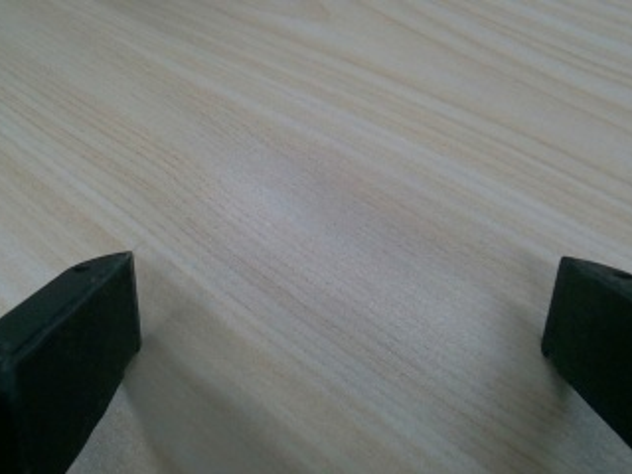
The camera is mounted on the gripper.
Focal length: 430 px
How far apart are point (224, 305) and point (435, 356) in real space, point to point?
It comes to 51 mm.
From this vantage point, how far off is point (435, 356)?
Its depth is about 99 mm.
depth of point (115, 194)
Point (115, 194) sits about 116 mm away.
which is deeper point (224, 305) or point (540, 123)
Point (540, 123) is the farther one.
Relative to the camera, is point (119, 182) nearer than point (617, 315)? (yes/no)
No.
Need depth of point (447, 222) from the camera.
Its depth is about 115 mm.
